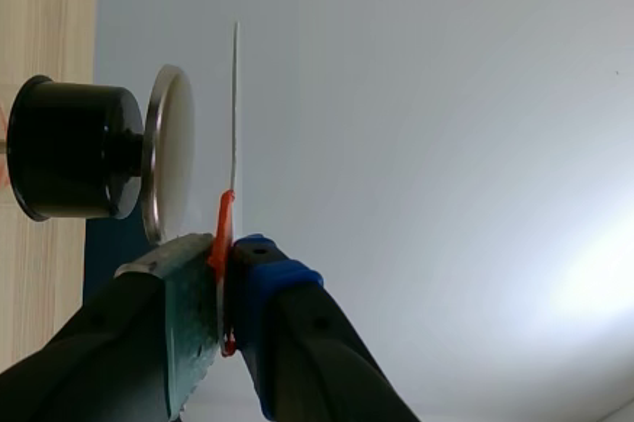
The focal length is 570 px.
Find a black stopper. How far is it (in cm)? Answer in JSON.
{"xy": [73, 134], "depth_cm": 14.4}
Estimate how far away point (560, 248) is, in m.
1.550
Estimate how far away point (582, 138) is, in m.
1.195
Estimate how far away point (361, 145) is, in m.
1.244
